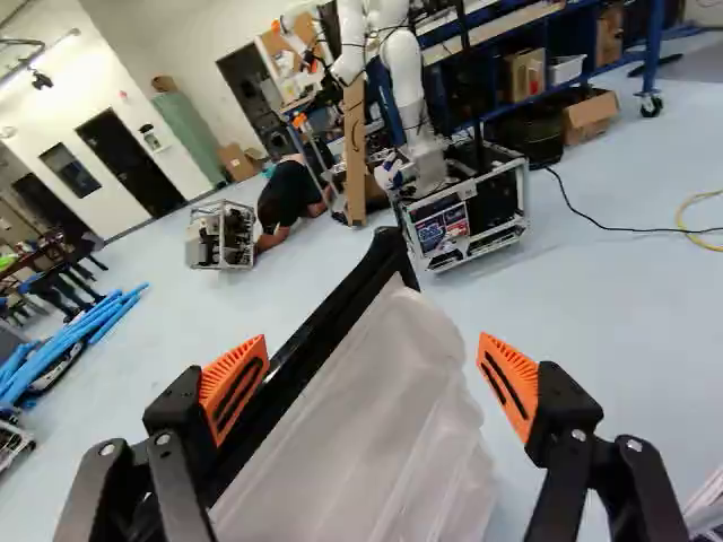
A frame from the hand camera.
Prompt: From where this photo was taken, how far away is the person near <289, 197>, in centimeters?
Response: From where the picture was taken, the person near <289, 197> is about 236.2cm away.

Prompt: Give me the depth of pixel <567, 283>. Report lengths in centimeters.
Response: Looking through the camera, pixel <567, 283> is about 113.5cm away.

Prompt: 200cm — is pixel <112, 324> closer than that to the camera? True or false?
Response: False.

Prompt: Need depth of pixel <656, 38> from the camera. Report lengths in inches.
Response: Seen from the camera, pixel <656, 38> lies at a depth of 62.5in.

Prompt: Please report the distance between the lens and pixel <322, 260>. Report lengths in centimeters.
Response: The distance from the camera to pixel <322, 260> is 202.9cm.

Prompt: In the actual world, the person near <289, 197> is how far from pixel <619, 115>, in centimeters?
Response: Pixel <619, 115> lies at a distance from the person near <289, 197> of about 268.6cm.

